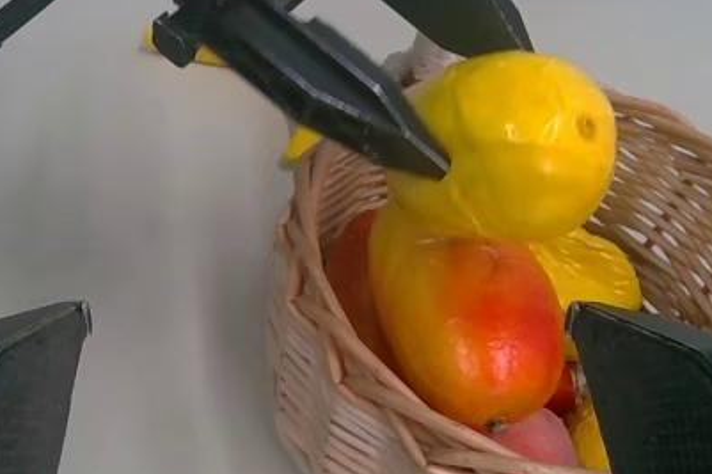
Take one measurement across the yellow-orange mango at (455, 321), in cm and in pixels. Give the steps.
True size: about 6.4 cm
Opposite edges: (374, 297), (564, 355)
Size in pixels = sqrt((564 - 374)^2 + (355 - 297)^2) = 199 px
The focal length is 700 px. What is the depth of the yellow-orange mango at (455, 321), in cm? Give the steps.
Distance = focal length * true size / size in pixels = 700 * 6.4 / 199 = 22.5 cm
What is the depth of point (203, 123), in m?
0.42
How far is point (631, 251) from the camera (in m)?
0.33
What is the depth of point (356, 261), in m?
0.27
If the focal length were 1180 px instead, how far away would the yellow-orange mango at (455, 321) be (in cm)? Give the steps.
Distance = focal length * true size / size in pixels = 1180 * 6.4 / 199 = 37.9 cm
